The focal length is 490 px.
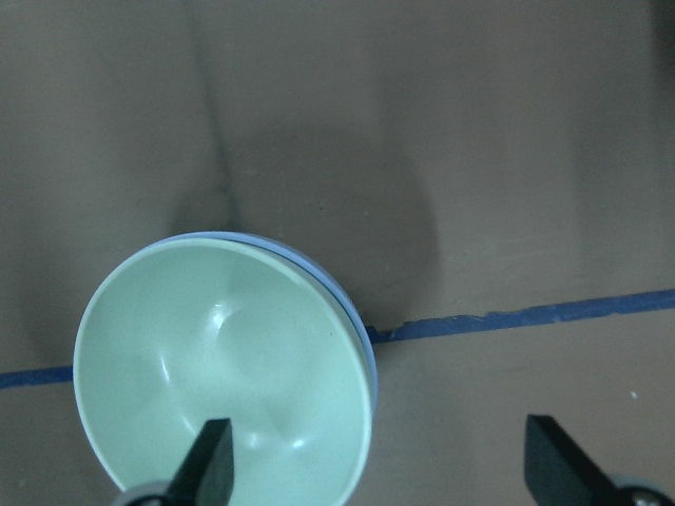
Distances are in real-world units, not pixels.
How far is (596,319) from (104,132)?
266 millimetres

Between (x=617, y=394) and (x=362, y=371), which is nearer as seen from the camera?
(x=362, y=371)

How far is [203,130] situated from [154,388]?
13.4 centimetres

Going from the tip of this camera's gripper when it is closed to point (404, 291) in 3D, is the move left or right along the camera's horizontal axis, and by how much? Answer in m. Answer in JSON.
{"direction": "right", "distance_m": 0.020}

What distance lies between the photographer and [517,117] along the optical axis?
0.738ft

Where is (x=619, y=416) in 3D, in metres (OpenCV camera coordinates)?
(0.144, 0.088, 0.254)

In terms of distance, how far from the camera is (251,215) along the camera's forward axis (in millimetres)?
250

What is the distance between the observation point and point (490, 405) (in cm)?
26.0

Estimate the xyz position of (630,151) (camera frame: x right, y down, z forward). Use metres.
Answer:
(0.131, -0.045, 0.223)

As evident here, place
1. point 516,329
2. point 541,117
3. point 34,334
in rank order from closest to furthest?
point 541,117 < point 516,329 < point 34,334

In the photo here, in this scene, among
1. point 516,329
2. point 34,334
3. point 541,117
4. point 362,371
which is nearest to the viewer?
point 362,371

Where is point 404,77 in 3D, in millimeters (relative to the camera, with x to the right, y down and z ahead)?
(28, -80, 226)

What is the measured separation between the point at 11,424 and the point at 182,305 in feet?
0.511

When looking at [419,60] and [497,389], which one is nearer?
[419,60]

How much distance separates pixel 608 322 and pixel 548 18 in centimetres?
14.7

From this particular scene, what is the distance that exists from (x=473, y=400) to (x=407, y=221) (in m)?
0.103

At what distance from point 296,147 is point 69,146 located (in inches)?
4.73

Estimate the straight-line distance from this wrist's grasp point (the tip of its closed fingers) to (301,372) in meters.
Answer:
0.100

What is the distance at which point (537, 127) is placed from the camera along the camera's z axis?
22.5cm

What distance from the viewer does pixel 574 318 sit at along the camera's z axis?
244 mm

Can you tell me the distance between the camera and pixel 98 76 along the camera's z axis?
0.242m

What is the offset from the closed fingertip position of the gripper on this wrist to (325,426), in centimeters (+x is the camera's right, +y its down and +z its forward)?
(-2.0, 2.7, 8.0)

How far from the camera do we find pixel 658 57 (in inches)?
8.37

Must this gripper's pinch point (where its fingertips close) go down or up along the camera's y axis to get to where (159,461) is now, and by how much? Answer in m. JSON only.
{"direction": "down", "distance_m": 0.044}

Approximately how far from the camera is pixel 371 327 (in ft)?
0.844

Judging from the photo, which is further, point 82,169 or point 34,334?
point 34,334

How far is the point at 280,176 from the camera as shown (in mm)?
243
